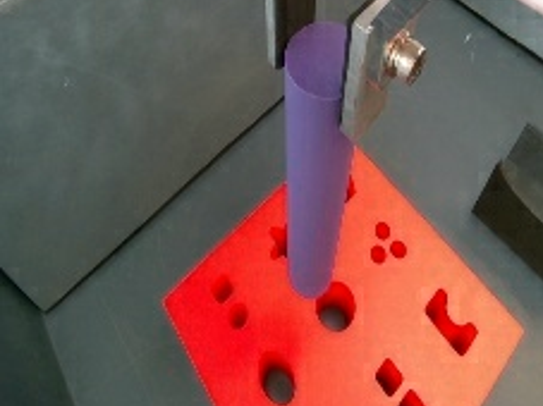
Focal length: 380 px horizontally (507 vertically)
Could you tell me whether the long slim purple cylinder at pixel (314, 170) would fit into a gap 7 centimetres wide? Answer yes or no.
Yes.
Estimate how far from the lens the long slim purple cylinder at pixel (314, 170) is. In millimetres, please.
171 millimetres.
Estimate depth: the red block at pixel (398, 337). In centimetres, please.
32.3 centimetres.
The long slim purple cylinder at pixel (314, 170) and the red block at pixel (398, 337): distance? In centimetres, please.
20.5 centimetres.
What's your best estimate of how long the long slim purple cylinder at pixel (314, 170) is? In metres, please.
0.145 metres.
